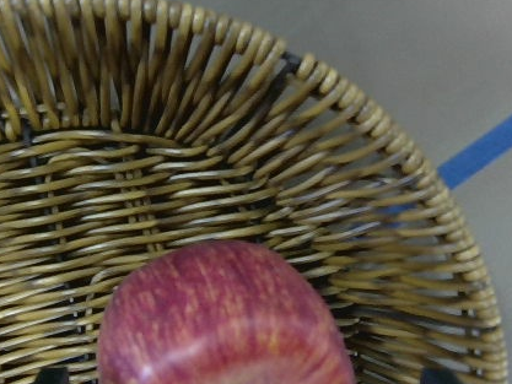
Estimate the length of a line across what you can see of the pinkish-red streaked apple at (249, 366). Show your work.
Physical size ≈ 6.4 cm
Endpoints: (98, 366), (351, 366)
Apparent size = 351 − 98 = 253 px
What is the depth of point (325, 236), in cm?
19.1
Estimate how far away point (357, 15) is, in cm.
18.7
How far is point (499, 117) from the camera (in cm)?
19.8
